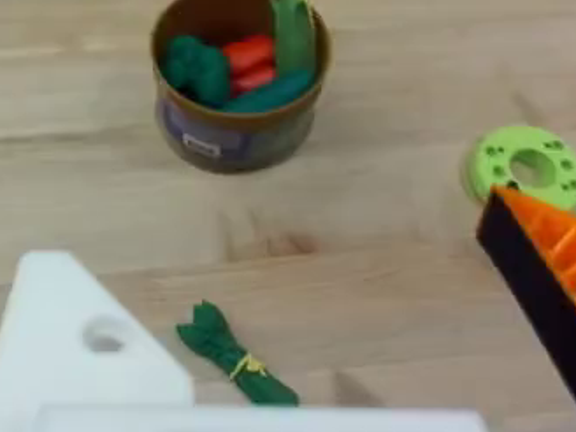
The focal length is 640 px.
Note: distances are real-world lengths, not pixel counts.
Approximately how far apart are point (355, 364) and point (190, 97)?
23.8cm

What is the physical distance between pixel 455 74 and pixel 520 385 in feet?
0.929

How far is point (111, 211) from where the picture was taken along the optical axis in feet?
1.700

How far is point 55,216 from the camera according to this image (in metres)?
0.509

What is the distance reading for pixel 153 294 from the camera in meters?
0.493

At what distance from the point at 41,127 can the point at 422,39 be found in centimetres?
37.3

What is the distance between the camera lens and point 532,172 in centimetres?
58.1

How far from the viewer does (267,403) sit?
1.487 feet

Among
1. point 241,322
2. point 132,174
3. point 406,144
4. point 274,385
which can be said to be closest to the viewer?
point 274,385

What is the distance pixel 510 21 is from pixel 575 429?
0.381 m

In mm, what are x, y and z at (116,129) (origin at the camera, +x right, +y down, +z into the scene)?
(-153, -78, 554)

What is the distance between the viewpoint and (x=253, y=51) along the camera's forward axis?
0.528 meters

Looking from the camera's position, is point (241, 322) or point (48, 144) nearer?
point (241, 322)

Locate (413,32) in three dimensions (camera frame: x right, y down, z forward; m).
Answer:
(0.121, -0.180, 0.642)

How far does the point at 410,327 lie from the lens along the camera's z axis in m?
0.510

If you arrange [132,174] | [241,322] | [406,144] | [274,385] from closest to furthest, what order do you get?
[274,385]
[241,322]
[132,174]
[406,144]

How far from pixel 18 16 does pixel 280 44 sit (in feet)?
0.933

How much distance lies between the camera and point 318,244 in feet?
1.736

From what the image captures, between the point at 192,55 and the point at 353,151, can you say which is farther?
the point at 353,151

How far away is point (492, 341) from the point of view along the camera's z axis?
1.687 feet

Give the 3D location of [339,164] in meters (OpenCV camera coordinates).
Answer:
(0.043, -0.045, 0.565)

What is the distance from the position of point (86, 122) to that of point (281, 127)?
187 millimetres
